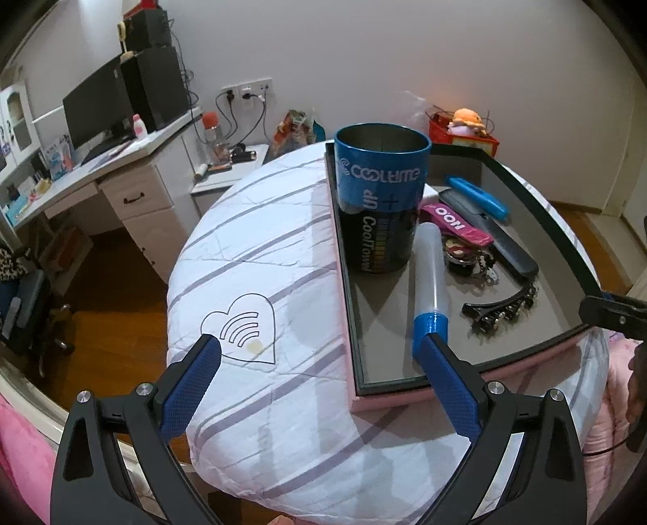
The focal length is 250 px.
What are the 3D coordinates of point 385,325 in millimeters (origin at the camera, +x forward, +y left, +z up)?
(170, -48, -43)

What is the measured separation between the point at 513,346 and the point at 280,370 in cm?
18.0

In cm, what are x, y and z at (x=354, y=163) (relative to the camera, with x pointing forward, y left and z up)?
(13.6, -2.1, 6.0)

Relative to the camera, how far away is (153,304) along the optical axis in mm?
1055

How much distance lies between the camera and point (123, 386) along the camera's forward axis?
2.496 feet

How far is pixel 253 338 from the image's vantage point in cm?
18.0

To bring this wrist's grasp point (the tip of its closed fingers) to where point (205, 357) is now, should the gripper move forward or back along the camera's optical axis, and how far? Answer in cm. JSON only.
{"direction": "back", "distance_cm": 3.7}

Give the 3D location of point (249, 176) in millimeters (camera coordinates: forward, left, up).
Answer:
(360, 106, 137)

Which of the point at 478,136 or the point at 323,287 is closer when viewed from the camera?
the point at 323,287

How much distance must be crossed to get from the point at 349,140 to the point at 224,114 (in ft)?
3.845

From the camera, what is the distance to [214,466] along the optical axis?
120mm

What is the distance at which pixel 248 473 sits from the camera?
0.376 feet

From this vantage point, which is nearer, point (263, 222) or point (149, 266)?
point (263, 222)

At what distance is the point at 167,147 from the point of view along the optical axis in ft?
2.395

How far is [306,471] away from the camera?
11.4 centimetres

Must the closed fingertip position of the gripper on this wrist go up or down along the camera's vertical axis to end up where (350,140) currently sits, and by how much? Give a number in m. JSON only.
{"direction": "up", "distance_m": 0.123}

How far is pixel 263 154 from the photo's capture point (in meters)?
1.059

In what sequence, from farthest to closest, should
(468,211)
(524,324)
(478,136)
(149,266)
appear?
1. (149,266)
2. (478,136)
3. (468,211)
4. (524,324)

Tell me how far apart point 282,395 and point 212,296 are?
10.9cm

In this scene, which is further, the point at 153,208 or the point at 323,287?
the point at 153,208

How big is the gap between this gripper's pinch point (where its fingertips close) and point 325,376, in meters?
0.049

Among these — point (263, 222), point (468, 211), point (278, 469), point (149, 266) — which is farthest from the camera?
point (149, 266)

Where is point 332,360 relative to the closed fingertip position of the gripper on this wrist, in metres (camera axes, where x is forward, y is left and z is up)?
(0.035, -0.011, -0.032)

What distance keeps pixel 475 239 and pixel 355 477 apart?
0.624 ft

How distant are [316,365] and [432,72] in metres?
1.329

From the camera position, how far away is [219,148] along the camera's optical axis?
99.4 cm

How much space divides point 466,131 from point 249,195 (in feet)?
3.648
